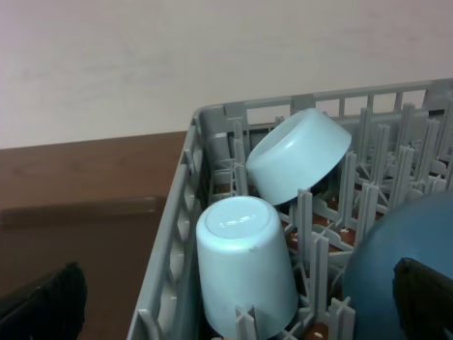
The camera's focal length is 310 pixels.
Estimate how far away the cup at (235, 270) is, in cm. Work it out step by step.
True size ≈ 6.2 cm
Edge pixels: (200, 278), (289, 260)
Size in the image = √((289 - 200)² + (278 - 260)²) = 91 px
Depth = focal length · true size / size in the image = 310 · 6.2 / 91 = 21.1 cm
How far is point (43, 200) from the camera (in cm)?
46.5
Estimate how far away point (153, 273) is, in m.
0.19
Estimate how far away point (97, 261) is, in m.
0.34
